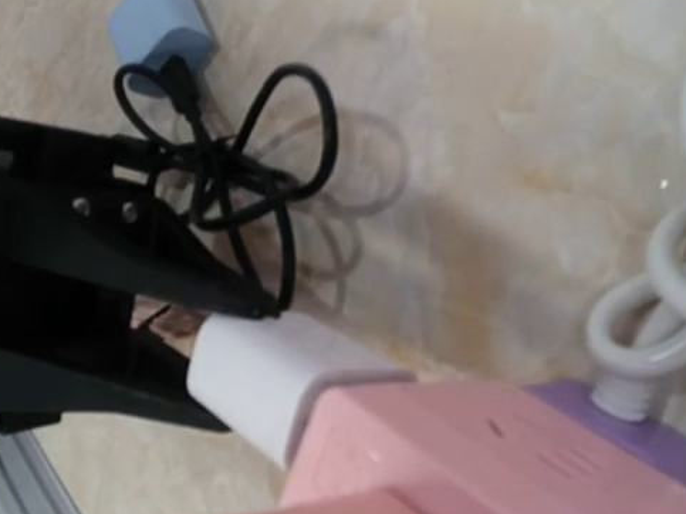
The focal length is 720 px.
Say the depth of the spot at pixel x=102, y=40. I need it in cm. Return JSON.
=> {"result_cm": 39.1}
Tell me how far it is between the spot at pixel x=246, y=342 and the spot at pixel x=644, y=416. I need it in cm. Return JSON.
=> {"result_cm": 9.9}
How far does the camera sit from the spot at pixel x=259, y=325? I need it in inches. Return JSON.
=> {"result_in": 7.1}
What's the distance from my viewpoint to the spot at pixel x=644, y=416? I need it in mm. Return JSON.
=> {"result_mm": 168}
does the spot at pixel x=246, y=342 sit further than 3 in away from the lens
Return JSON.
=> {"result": true}
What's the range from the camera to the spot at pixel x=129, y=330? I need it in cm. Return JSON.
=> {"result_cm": 22.6}
